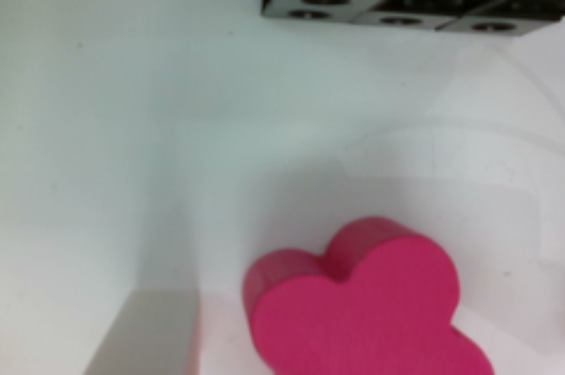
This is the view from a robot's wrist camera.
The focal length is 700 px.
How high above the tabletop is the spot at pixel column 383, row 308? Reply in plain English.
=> It's 0.026 meters up.
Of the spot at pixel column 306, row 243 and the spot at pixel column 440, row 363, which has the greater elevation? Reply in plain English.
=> It's the spot at pixel column 440, row 363.
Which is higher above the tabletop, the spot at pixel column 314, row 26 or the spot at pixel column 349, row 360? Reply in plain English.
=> The spot at pixel column 349, row 360 is higher.
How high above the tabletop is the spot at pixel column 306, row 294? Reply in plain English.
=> Its height is 0.026 meters.
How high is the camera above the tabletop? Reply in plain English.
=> It's 0.153 meters up.
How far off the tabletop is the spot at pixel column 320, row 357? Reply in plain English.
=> Its height is 0.026 meters.
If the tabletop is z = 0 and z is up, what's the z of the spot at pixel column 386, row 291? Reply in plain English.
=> Its height is 0.026 meters.
